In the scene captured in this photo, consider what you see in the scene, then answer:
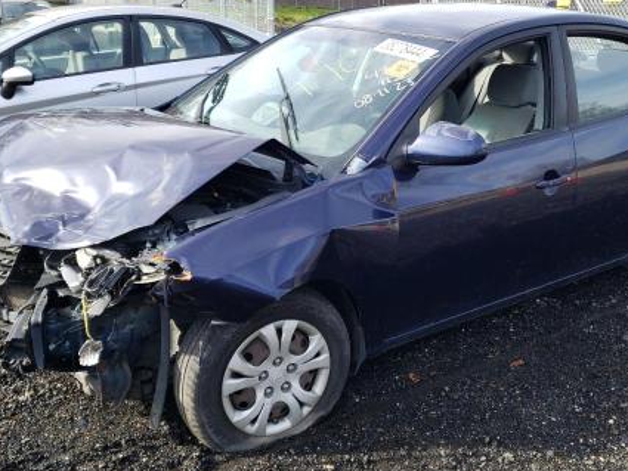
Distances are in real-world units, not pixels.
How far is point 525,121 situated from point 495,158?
15.8 inches

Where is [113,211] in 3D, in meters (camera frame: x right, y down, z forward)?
(-0.76, -0.09, 2.94)

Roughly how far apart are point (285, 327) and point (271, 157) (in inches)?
29.4

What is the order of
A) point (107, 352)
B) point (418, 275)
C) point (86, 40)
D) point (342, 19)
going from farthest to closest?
point (86, 40)
point (342, 19)
point (418, 275)
point (107, 352)

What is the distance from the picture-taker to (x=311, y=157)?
133 inches

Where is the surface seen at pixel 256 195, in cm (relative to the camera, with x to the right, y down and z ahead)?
(-23, -16, 315)

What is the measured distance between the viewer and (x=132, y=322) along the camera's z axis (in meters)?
2.87

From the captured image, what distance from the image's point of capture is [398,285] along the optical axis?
11.0ft

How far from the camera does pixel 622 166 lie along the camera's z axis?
409cm

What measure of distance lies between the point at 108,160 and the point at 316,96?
41.7 inches

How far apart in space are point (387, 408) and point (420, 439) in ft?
0.89

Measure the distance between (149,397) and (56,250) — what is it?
2.24ft

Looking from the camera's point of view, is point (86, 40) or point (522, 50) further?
point (86, 40)

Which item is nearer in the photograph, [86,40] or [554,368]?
[554,368]

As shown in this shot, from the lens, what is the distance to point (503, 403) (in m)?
3.44

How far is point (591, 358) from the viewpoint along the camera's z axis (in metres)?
3.87

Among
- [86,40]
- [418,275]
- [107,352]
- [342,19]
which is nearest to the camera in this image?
[107,352]

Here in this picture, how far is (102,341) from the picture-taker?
2.79 m

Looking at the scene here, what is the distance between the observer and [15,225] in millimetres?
3044

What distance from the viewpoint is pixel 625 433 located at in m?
3.24

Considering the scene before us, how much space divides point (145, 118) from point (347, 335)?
4.92 ft

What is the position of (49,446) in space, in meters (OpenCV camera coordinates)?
(-1.06, 0.85, 3.13)

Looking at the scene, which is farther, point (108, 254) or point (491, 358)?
point (491, 358)
